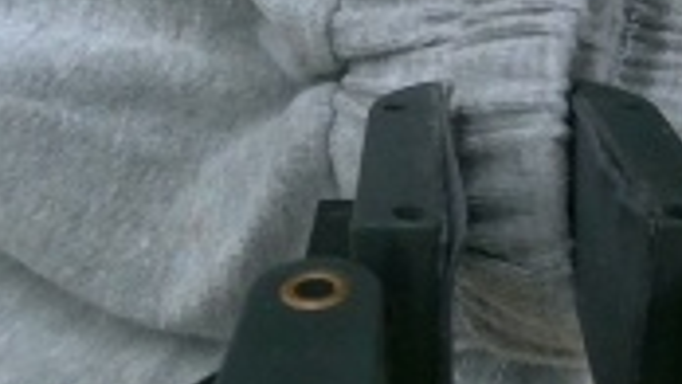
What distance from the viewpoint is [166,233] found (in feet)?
0.43

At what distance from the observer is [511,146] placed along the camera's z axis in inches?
3.89

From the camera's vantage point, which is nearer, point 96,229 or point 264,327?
point 264,327

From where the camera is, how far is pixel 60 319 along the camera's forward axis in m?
0.14

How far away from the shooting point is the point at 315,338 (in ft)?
0.21

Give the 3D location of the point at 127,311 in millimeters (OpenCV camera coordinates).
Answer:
(-30, 17, 128)

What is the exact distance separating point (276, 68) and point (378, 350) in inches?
3.25

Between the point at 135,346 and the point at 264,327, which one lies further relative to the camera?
the point at 135,346

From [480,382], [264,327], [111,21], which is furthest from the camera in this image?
[111,21]

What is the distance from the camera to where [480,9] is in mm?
109

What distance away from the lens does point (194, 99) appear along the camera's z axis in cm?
13.7

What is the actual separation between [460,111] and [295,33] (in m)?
0.03

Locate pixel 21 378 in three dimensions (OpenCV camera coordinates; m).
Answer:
(-0.045, 0.026, 0.131)

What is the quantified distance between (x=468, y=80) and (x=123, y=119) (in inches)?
2.26

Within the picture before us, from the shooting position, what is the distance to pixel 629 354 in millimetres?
77

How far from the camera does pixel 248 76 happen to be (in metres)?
0.14

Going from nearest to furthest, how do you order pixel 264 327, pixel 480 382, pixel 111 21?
pixel 264 327 < pixel 480 382 < pixel 111 21

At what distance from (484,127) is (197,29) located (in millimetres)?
64

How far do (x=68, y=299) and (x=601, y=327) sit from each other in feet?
0.29

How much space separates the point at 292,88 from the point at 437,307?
0.07 m

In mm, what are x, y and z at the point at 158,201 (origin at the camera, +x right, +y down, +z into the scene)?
(-27, 1, 133)

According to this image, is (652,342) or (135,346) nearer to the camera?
(652,342)

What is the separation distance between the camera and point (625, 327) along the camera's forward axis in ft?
0.26
